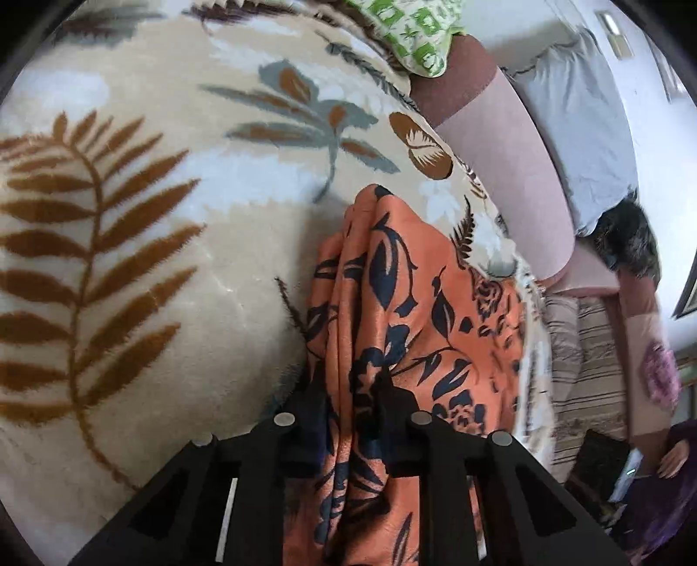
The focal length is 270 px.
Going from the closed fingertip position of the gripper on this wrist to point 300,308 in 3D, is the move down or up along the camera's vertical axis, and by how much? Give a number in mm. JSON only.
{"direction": "up", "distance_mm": 30}

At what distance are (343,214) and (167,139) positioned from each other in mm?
116

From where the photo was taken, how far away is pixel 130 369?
0.07 metres

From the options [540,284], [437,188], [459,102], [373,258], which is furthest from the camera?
[540,284]

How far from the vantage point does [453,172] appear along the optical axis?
360 mm

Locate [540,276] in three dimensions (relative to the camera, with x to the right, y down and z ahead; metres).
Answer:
(0.636, -0.074, 0.707)

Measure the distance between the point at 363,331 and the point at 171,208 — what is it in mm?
98

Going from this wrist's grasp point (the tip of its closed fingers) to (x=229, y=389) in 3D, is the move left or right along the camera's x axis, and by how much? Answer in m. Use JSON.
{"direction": "left", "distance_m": 0.045}

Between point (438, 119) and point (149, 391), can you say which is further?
point (438, 119)

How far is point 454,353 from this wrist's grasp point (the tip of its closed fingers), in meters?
0.06

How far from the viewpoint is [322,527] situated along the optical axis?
0.07 m

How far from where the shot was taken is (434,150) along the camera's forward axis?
327 mm

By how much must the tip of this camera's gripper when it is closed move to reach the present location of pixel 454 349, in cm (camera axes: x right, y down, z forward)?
(6.3, -0.5, 1.5)

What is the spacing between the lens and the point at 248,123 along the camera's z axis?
13.1cm

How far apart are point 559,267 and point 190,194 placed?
95.9cm

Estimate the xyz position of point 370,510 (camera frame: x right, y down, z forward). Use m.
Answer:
(0.010, 0.085, 0.083)

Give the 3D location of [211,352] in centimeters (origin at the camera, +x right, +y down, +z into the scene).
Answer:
(-5.2, 2.1, 9.2)

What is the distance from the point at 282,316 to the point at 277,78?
0.627ft

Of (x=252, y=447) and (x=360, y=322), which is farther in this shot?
(x=360, y=322)

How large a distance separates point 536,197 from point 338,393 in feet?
2.25

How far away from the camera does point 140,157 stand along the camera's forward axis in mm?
84

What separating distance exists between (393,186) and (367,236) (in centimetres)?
13.0

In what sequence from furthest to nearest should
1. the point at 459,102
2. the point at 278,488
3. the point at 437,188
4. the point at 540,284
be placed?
the point at 540,284 > the point at 459,102 > the point at 437,188 > the point at 278,488

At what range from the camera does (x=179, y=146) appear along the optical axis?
3.90 inches

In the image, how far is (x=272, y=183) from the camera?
5.23 inches

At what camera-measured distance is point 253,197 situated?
4.85 inches

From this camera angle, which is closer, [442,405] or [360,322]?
[360,322]
